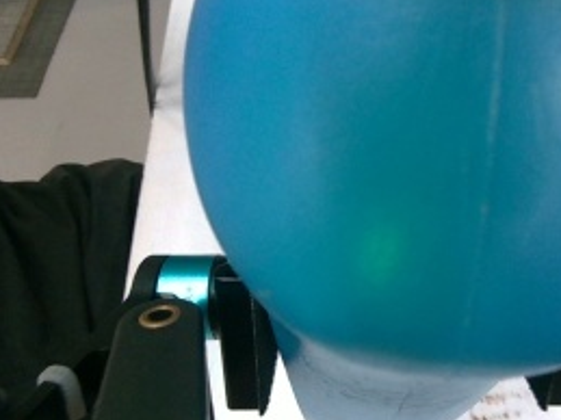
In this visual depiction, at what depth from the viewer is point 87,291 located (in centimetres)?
37.1

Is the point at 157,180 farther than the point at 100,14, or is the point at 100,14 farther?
the point at 100,14

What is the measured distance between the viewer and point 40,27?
5.385 ft

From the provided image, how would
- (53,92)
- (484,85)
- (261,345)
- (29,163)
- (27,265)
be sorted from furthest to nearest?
(53,92), (29,163), (27,265), (261,345), (484,85)

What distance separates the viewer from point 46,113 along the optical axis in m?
1.440

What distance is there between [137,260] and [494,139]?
1.120 ft

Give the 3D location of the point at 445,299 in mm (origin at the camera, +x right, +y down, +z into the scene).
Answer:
(16, 9, 43)

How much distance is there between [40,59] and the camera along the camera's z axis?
1.562 m

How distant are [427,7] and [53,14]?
1.915 metres

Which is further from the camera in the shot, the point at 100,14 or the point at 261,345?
the point at 100,14

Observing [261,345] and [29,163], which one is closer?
[261,345]

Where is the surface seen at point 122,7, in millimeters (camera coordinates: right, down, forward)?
(-527, -686, 1653)

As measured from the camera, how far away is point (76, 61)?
1543mm

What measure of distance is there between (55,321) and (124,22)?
1.482 m

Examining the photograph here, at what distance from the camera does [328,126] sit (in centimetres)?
4.1

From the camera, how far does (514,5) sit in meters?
0.036

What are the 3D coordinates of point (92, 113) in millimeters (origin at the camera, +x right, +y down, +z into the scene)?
(-535, -278, 1423)

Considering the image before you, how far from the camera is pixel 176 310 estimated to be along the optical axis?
7.1cm

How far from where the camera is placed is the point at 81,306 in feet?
1.193

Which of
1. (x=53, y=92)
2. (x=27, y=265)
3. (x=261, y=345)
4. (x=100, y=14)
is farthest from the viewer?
(x=100, y=14)

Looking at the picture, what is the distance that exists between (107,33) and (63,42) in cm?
13.7

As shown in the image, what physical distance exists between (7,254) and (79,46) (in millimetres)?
1406

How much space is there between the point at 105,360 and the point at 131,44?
164.6 centimetres
